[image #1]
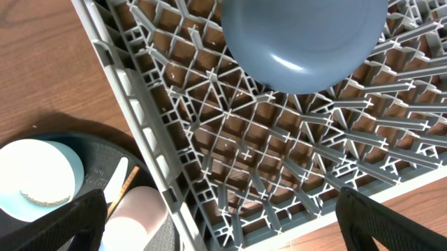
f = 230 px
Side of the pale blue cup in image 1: left.
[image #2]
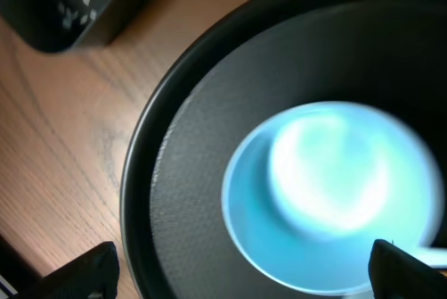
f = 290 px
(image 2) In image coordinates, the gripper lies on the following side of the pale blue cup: left.
